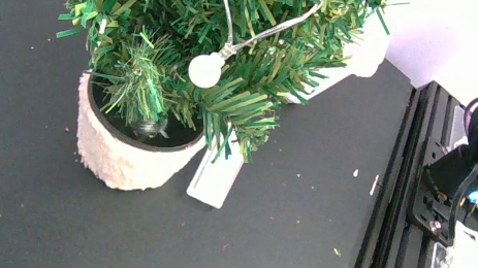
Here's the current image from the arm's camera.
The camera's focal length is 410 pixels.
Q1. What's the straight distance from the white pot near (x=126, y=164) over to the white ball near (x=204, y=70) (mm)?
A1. Roughly 133 mm in a straight line.

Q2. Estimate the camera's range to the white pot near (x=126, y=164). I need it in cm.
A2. Its depth is about 30.1 cm.

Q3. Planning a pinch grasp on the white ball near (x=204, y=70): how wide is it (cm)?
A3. About 1.5 cm across.

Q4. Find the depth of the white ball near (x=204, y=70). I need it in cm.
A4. Maybe 19.2 cm.

